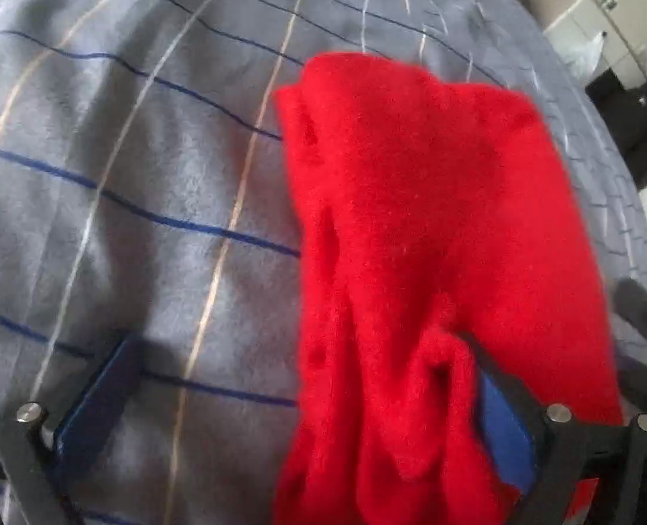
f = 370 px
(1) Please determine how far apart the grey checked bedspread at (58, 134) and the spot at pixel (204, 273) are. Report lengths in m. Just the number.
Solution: 0.064
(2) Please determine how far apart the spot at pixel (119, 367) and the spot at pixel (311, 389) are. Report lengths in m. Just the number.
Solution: 0.054
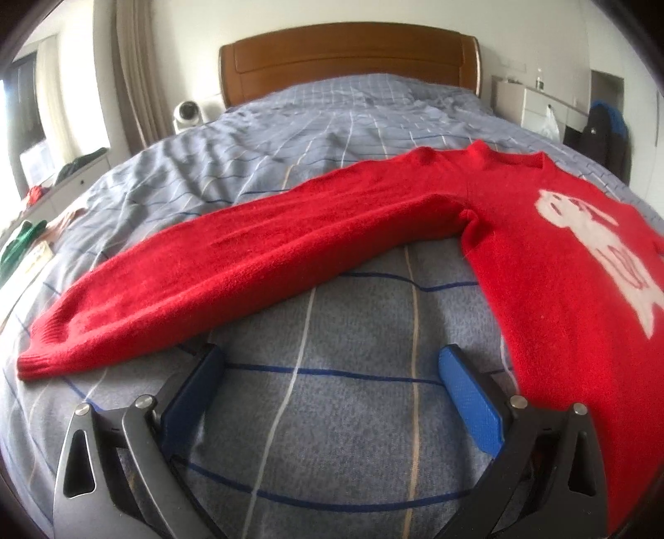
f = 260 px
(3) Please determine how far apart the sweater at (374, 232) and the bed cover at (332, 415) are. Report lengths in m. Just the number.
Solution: 0.080
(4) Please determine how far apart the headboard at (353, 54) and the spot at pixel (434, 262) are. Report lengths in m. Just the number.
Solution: 1.594
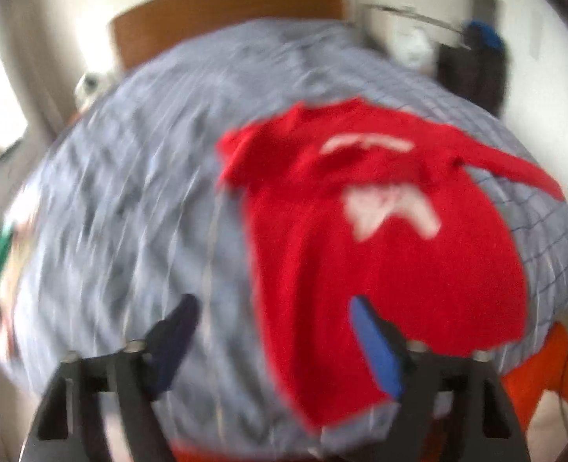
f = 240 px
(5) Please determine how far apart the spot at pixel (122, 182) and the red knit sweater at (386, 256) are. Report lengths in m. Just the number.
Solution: 0.421
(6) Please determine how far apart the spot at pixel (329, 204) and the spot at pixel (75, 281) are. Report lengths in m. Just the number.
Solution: 0.352
